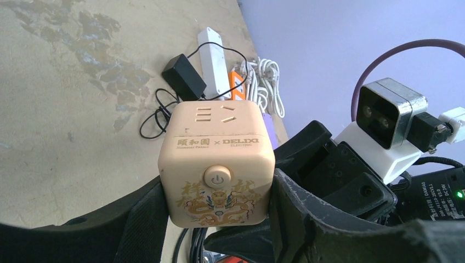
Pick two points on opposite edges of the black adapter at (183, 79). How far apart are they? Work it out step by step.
True size ≈ 5.1 cm
Edge pixels: (172, 88), (196, 70)
Size in pixels = √((196 - 172)² + (88 - 70)²) = 30 px
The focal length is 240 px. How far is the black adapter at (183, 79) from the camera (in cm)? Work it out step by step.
Distance from the camera = focal length × true size / size in pixels = 240 × 5.1 / 30 = 40.8 cm
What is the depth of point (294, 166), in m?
0.210
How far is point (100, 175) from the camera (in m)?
0.271
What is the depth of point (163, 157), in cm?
10.7
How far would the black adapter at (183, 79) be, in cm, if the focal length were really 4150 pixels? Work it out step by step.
Distance from the camera = focal length × true size / size in pixels = 4150 × 5.1 / 30 = 705.5 cm
